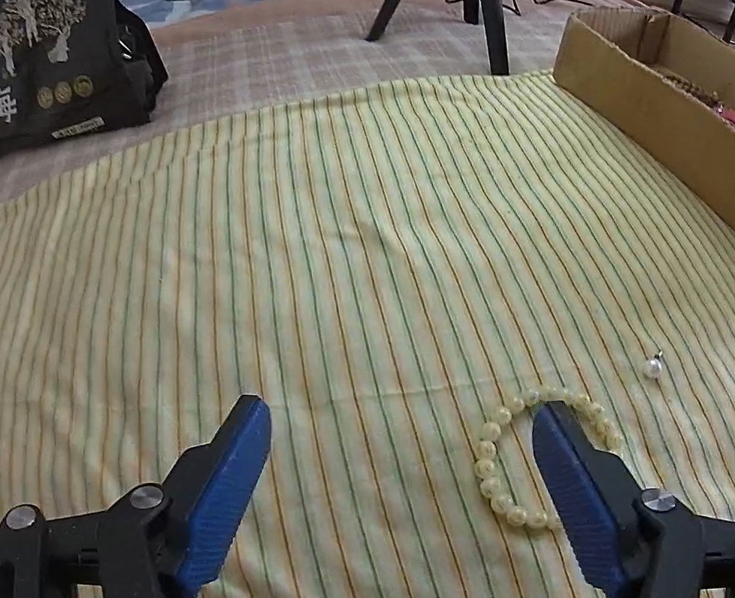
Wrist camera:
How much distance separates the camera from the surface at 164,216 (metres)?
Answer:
0.237 meters
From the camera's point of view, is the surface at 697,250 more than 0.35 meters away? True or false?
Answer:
false
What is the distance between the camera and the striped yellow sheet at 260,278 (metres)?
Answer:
0.213 meters
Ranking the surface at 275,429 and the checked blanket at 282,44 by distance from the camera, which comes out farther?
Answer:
the checked blanket at 282,44
